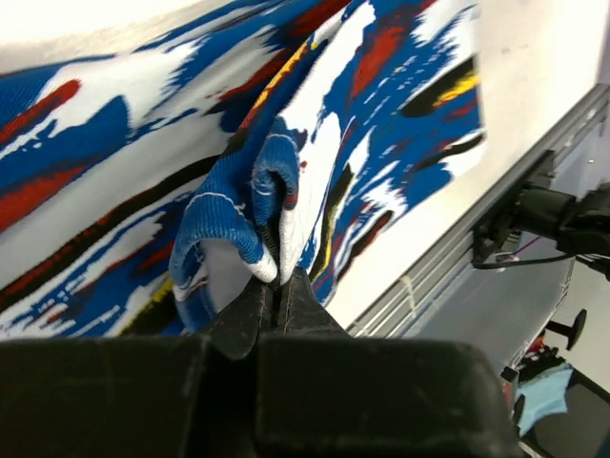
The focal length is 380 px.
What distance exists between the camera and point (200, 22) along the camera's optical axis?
0.592ft

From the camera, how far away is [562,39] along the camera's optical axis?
445 millimetres

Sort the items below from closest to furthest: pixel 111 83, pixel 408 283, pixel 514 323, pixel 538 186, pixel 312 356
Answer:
pixel 312 356, pixel 111 83, pixel 408 283, pixel 538 186, pixel 514 323

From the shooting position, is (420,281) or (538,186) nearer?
(420,281)

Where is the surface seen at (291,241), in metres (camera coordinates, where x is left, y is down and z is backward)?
(0.002, 0.003, -0.117)

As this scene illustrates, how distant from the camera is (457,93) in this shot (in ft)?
1.00

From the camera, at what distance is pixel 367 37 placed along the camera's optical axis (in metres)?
0.21

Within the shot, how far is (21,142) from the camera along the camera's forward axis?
0.477 feet

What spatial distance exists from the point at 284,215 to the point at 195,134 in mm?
109

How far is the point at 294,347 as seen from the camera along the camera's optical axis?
0.03 metres

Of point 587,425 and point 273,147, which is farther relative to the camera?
point 587,425

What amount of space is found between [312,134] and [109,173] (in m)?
0.11

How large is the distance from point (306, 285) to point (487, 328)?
64.8cm

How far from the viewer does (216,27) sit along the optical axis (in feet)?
0.61

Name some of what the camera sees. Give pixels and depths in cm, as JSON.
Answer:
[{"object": "soft royal-blue trousers", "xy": [381, 125], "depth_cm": 26.1}]

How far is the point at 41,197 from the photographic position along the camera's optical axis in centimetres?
16.1

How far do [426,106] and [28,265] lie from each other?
0.28m

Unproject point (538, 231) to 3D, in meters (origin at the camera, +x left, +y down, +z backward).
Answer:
(-0.316, -0.002, -0.486)
